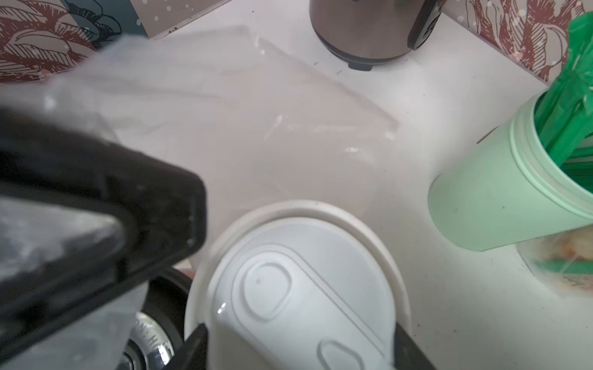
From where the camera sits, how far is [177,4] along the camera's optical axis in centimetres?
48.4

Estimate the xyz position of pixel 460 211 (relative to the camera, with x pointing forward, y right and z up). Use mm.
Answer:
(281, 181, -28)

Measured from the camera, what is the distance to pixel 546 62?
446 mm

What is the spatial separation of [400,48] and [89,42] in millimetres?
496

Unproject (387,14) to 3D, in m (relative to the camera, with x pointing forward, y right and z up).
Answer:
(0.324, 0.115, 0.199)

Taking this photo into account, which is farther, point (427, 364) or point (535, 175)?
point (535, 175)

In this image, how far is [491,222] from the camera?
25.3 centimetres

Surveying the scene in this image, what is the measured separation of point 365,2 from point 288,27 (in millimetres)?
173

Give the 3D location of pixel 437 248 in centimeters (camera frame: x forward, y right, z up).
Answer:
(31.6, 17.5, -7.4)

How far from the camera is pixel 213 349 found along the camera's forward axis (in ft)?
0.28

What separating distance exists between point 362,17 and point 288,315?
1.168ft

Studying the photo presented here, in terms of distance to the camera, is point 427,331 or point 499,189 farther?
point 427,331

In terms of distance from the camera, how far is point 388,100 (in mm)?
400

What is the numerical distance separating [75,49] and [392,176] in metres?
0.53

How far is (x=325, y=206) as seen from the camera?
0.10 metres

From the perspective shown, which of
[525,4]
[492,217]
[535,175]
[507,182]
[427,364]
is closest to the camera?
[427,364]

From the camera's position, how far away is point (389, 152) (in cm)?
36.5

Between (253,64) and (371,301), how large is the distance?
404mm

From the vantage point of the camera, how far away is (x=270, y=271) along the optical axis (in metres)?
0.09

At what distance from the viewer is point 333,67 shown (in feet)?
1.38

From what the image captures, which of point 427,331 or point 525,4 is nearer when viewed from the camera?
point 427,331

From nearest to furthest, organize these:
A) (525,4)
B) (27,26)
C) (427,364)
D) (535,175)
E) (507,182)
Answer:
(427,364) → (535,175) → (507,182) → (27,26) → (525,4)

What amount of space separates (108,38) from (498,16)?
685 millimetres
